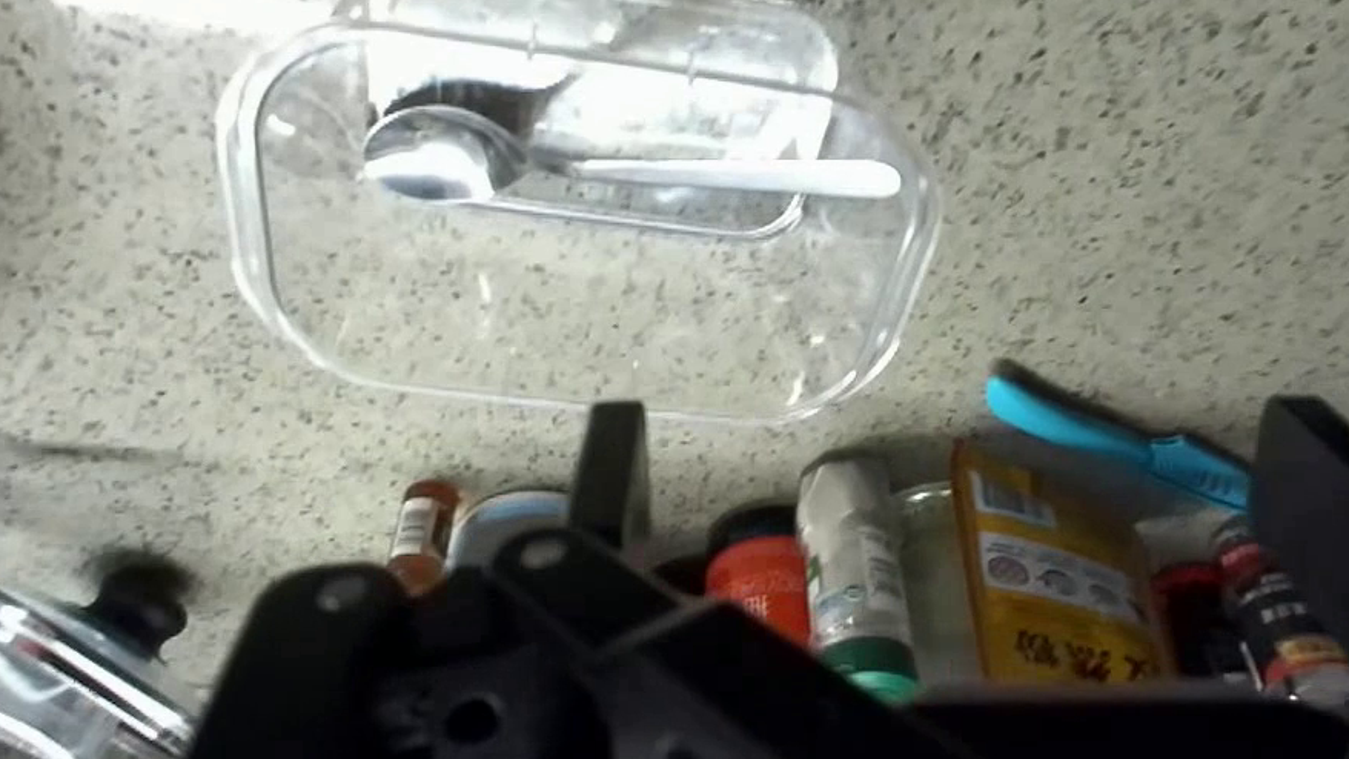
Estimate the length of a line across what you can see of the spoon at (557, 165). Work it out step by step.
Real size ~ 16.9 cm
Edge pixels: (364, 144), (843, 198)
Size in the image = sqrt((843 - 364)**2 + (198 - 144)**2) = 482 px
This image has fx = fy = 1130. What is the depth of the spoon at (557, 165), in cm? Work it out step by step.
Depth = focal length * real size / size in the image = 1130 * 16.9 / 482 = 39.6 cm
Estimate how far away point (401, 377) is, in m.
0.47
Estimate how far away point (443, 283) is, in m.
0.44
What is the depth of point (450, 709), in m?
0.11
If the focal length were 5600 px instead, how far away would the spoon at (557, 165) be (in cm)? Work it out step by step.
Depth = focal length * real size / size in the image = 5600 * 16.9 / 482 = 196.3 cm
